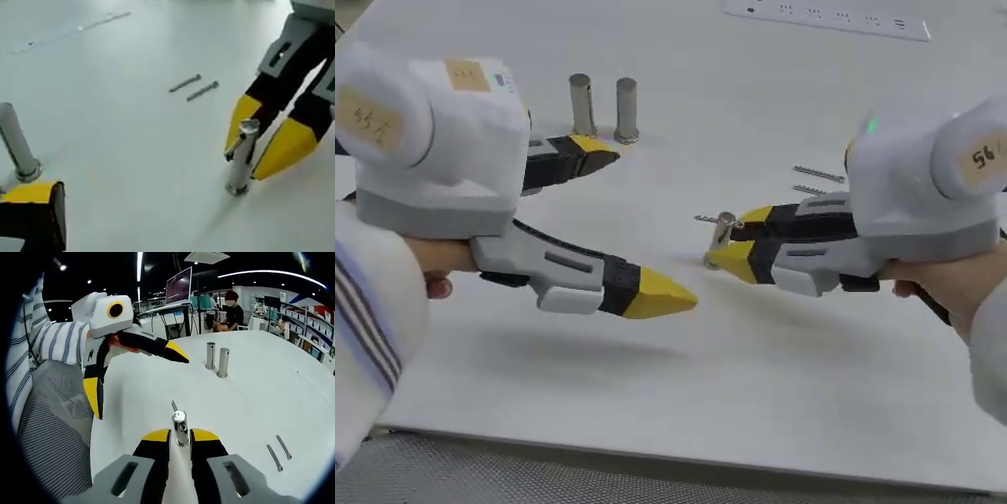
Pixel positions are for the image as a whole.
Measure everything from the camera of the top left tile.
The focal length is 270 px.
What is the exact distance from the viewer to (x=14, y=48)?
0.41 m

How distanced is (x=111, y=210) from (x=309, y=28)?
20.2 cm

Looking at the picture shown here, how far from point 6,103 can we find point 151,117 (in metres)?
0.14

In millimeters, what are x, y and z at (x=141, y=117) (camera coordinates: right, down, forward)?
(-26, -8, 269)

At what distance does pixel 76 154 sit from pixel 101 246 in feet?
0.30

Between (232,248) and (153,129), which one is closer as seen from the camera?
(232,248)

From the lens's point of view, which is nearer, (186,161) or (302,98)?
(302,98)

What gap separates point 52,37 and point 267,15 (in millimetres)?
491

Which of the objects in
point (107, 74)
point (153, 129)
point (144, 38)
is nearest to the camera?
point (153, 129)

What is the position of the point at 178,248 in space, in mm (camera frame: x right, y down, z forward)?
(4, 80, 161)

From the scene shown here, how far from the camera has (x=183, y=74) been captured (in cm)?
33.8

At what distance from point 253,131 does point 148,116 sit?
0.450 ft

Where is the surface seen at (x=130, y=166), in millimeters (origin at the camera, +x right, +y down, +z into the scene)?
(-31, 34, 218)

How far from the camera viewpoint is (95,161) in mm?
221

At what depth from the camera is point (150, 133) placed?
25.1 centimetres

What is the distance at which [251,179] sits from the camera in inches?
7.97

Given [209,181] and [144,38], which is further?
[144,38]

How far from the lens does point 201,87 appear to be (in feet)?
1.03

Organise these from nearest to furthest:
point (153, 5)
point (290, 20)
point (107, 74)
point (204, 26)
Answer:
point (290, 20) < point (107, 74) < point (204, 26) < point (153, 5)

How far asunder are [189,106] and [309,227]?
17.2 centimetres

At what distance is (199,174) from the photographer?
210 mm

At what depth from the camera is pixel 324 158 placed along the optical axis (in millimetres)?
212

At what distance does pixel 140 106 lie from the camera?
284 millimetres
